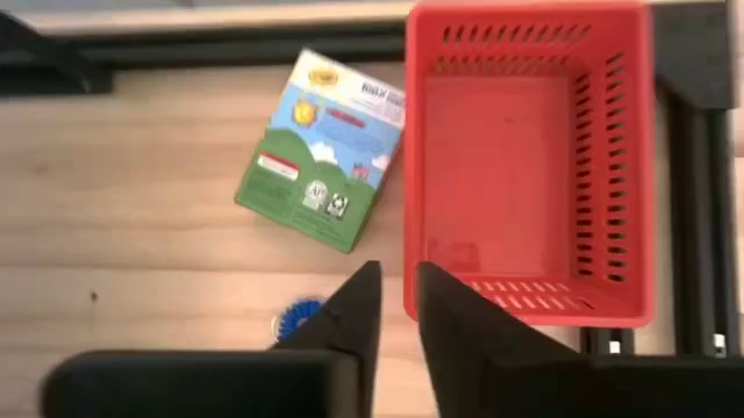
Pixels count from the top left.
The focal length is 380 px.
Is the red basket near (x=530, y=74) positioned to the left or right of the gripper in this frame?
right
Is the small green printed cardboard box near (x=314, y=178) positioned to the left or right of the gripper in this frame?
left
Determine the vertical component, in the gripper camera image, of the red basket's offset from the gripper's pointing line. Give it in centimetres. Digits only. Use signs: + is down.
-5.4
